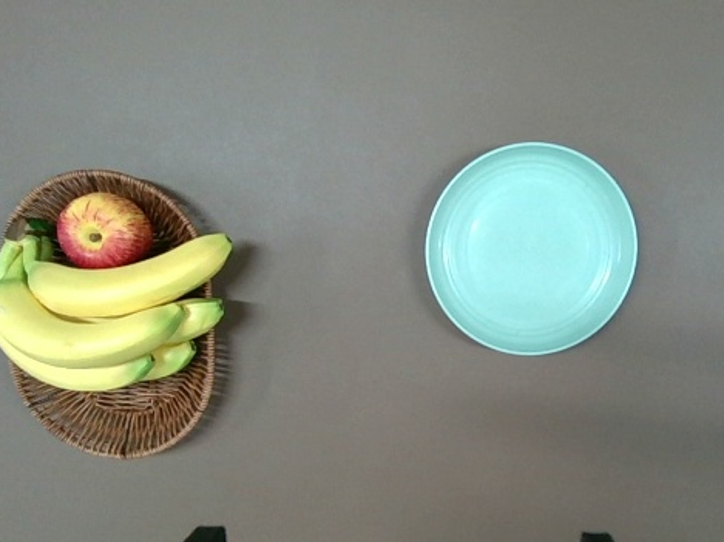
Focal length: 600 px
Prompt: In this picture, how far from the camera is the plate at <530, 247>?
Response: 58.3cm

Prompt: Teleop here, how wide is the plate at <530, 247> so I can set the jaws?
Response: 20.0cm

